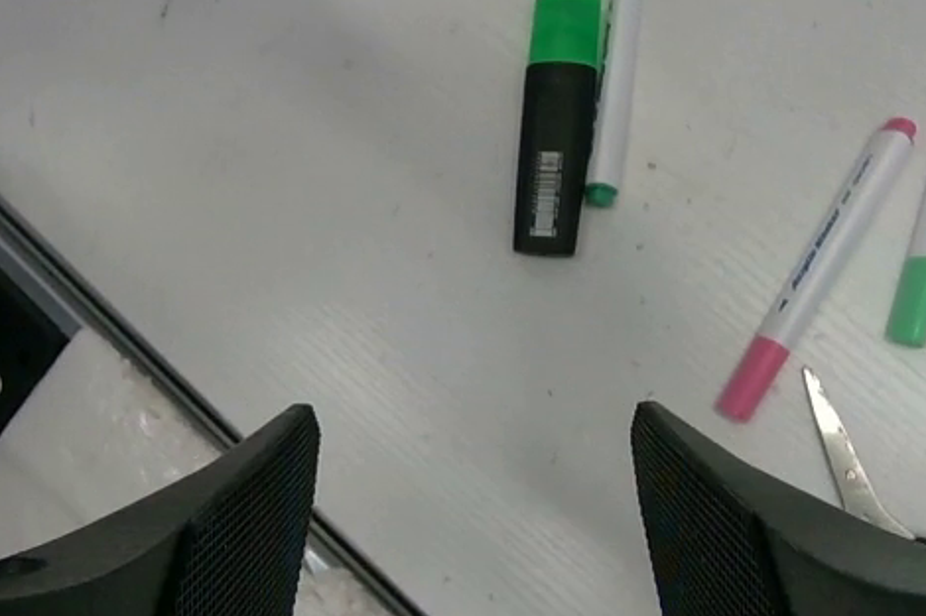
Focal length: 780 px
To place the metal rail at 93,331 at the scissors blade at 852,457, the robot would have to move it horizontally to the right in the image.
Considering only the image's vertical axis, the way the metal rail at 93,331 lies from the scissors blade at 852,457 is up.
